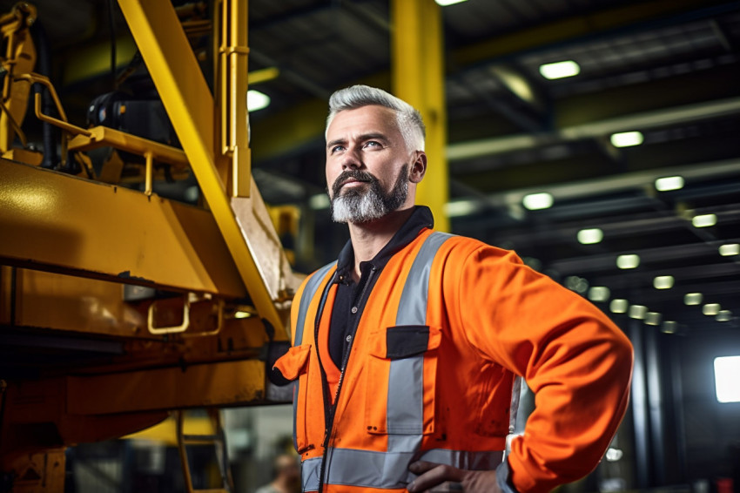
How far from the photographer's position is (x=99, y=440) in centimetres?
518

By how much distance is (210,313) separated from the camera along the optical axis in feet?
15.2

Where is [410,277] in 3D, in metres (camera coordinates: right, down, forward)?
(0.10, 0.08, 2.03)

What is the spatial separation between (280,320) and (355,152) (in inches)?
85.5

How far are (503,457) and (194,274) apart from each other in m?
2.33

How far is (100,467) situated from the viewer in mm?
17531

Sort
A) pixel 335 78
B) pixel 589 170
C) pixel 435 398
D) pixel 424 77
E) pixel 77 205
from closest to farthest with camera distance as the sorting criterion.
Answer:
pixel 435 398, pixel 77 205, pixel 424 77, pixel 335 78, pixel 589 170

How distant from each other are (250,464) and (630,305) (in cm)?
1113

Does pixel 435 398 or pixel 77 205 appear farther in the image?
pixel 77 205

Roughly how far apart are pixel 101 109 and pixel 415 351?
9.25 feet

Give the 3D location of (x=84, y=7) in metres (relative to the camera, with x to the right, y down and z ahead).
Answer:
(-3.46, -2.89, 10.05)

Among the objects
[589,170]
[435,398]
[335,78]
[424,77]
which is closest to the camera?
[435,398]

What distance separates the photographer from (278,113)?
12.2 metres

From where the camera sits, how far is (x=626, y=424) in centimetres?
2539

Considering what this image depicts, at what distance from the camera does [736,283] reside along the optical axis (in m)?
5.42

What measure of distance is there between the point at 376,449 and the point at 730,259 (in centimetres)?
429

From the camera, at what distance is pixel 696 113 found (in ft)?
36.7

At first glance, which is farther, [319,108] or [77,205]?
[319,108]

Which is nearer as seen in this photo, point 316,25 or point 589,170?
point 316,25

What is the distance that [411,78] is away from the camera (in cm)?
744

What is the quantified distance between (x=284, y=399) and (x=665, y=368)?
9.73 m

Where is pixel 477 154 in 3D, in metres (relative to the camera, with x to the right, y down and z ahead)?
(1.73, -1.48, 13.37)

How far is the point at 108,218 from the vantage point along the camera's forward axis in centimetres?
365
